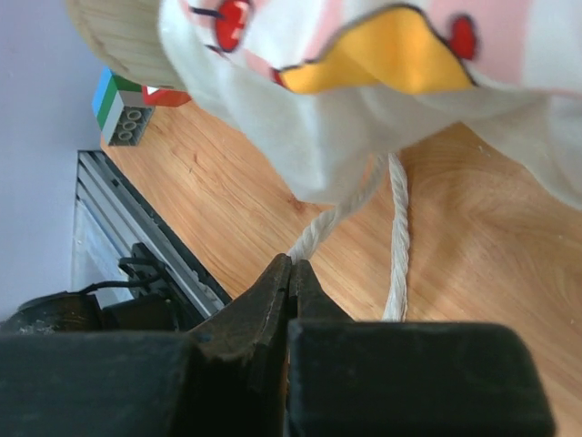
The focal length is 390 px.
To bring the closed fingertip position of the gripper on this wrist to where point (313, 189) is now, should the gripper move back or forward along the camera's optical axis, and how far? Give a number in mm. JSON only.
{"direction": "back", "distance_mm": 39}

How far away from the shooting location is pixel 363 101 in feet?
0.269

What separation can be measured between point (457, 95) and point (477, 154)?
0.124m

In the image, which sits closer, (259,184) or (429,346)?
(429,346)

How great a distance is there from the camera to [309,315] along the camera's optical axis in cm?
8.7

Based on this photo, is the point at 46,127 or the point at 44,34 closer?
the point at 44,34

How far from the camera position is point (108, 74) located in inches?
15.32

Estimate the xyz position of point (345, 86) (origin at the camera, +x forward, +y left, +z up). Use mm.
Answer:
(77, -11, 26)

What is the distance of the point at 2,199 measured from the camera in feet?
1.777

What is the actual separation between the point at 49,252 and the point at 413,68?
2.288ft

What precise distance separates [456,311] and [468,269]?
0.024 m

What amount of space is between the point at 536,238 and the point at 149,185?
37.0 centimetres

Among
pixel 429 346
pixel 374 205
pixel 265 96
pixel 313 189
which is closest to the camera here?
pixel 429 346

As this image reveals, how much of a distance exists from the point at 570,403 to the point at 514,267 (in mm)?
62

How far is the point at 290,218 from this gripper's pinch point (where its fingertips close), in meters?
0.127

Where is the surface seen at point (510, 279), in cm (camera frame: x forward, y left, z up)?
(17.5, -10.1, -2.8)

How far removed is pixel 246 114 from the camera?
96mm

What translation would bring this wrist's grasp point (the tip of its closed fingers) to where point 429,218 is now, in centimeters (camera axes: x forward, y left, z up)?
(5.0, -7.2, 1.7)

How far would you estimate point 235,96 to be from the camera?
0.308 ft

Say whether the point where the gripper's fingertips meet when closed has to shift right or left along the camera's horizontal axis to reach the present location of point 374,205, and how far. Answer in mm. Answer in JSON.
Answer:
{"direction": "right", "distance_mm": 47}

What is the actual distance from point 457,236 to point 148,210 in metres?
0.352

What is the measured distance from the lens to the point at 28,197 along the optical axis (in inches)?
22.10

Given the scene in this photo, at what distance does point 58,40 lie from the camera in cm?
47.7

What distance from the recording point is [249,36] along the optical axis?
82mm

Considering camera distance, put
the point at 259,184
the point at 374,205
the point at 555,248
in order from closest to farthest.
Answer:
1. the point at 555,248
2. the point at 374,205
3. the point at 259,184

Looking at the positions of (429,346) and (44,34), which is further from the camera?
(44,34)

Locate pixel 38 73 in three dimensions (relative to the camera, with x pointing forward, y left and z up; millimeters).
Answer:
(484, 307, 177)
